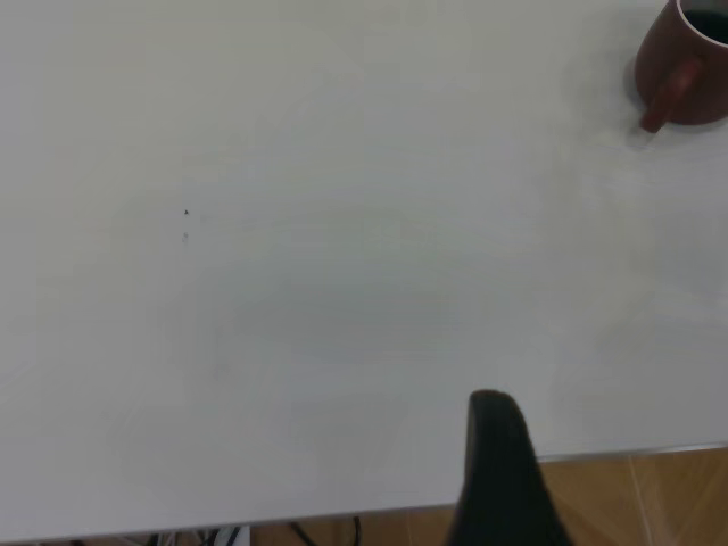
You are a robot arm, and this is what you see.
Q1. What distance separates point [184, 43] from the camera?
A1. 61.5 cm

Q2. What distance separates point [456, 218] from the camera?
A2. 54.1 cm

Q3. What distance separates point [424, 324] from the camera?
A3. 50.4 cm

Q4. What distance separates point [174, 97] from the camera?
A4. 59.0 cm

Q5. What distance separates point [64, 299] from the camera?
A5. 51.3 cm

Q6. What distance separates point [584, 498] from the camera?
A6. 138.4 cm

